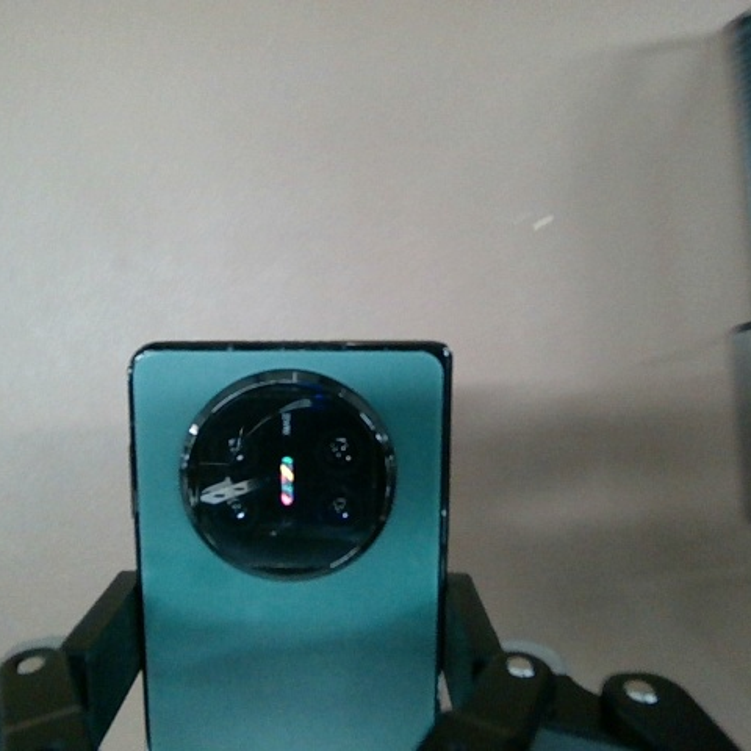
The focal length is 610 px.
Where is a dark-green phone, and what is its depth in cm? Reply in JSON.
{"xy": [291, 548], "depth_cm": 13.3}
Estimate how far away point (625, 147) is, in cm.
26.6
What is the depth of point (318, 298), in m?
0.271
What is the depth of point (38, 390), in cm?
27.4
